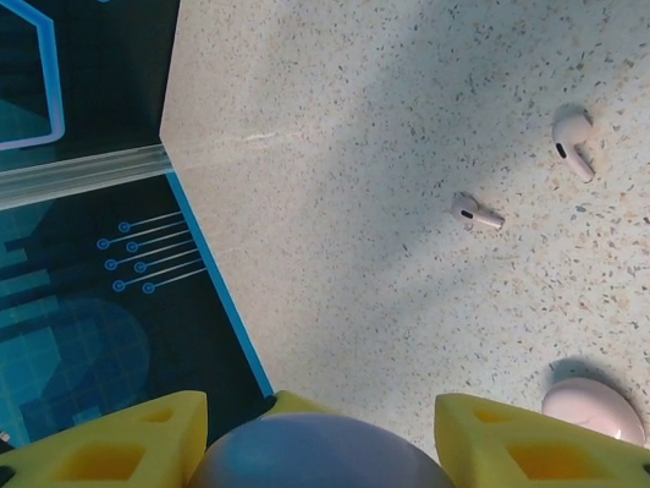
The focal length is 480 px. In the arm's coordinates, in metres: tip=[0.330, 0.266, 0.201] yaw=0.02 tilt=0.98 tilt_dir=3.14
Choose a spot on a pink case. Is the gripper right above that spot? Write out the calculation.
Pink case: at (591, 412)
Where the gripper would land: right of the image
Offset right in the image: about -0.016 m
Offset up in the image: about -0.113 m
Image right, in the arm's axes = (cos(yaw), sin(yaw)) = (cos(0.02), sin(0.02)) = (1.000, 0.020)
Image up, in the arm's axes = (-sin(yaw), cos(yaw)) = (-0.020, 1.000)
Move = offset right * image right + offset up * image up = -0.016 * (1.000, 0.020) + (-0.113) * (-0.020, 1.000) = (-0.014, -0.113) m
Goal = tip + move = (0.330, 0.266) + (-0.014, -0.113) = (0.316, 0.153) m
Distance to move = sqrt((-0.014)^2 + (-0.113)^2) = 0.114 m
Lined up (within 0.02 m)? 0.114 >= 0.02, so no
